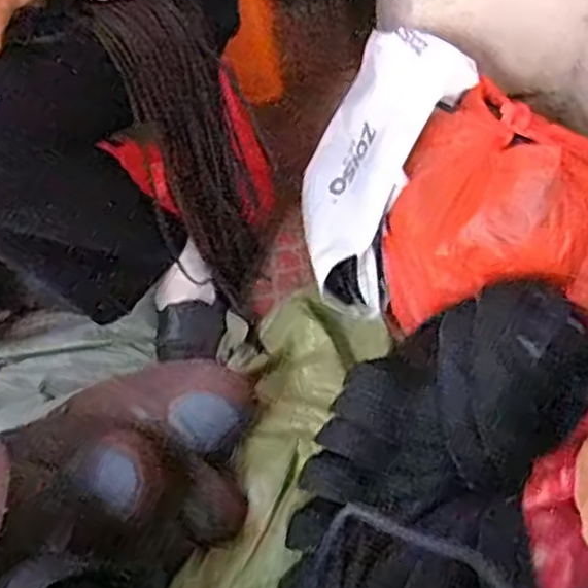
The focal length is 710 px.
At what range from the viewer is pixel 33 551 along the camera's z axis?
63.8 cm

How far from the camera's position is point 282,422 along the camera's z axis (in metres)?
0.848

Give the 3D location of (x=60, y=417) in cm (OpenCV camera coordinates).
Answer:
(-22.2, 11.5, 71.6)

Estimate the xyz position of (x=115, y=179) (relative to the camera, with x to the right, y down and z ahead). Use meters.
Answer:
(-0.196, -0.130, 0.793)

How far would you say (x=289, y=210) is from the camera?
114.0cm

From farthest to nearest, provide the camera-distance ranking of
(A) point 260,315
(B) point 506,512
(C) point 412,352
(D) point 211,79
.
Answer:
1. (A) point 260,315
2. (D) point 211,79
3. (C) point 412,352
4. (B) point 506,512

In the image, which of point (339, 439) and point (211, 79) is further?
point (211, 79)

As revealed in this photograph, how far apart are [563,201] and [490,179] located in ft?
0.272

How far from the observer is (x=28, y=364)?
95.8 centimetres

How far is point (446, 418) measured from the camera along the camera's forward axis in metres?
0.680

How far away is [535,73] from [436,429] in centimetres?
53.6

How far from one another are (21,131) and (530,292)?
550mm

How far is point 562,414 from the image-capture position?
671 millimetres

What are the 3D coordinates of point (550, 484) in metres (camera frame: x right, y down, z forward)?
(0.138, 0.100, 0.381)

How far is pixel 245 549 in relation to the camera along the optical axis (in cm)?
77.7

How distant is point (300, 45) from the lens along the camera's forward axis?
3.997 ft

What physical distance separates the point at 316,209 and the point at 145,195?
0.832 feet

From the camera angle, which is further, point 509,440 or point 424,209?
point 424,209

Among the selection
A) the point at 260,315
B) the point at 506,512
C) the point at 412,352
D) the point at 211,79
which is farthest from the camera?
the point at 260,315

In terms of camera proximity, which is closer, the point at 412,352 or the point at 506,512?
the point at 506,512

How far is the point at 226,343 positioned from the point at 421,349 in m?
0.285

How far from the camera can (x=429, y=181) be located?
2.689 ft

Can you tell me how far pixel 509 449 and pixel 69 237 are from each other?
0.511 metres
